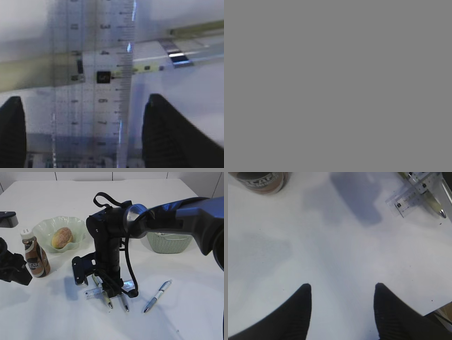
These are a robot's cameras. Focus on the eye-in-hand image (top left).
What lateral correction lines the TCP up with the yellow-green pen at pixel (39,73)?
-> left: 1.6 centimeters
